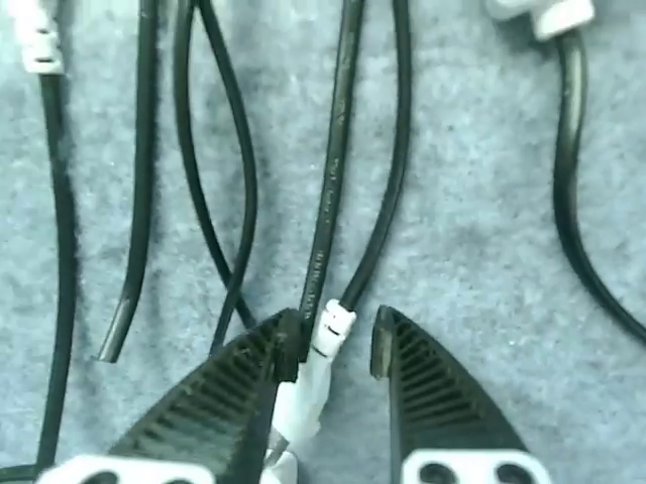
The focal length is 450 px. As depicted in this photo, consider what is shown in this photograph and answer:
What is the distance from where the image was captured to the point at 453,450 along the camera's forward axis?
8.1cm

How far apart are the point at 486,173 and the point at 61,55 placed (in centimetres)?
12.1

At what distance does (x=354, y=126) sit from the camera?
120mm

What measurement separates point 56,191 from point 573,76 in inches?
5.65

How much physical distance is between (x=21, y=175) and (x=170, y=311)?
62 mm

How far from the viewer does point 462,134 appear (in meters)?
0.116

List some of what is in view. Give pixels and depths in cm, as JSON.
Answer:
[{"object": "small white two-prong plug", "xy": [307, 392], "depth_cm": 13.0}]

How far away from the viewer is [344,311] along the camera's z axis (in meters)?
0.129

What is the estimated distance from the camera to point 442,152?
11.8 centimetres

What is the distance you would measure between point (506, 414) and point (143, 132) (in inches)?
5.13

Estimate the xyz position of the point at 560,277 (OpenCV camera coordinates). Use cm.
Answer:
(5.9, 0.9, 12.0)

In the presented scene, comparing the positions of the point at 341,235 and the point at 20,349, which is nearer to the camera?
the point at 341,235

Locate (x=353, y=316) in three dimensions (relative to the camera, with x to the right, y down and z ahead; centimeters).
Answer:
(0.6, 2.1, 13.0)

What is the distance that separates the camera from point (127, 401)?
0.154m

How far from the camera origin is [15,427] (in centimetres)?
16.6

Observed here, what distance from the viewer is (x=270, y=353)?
106mm
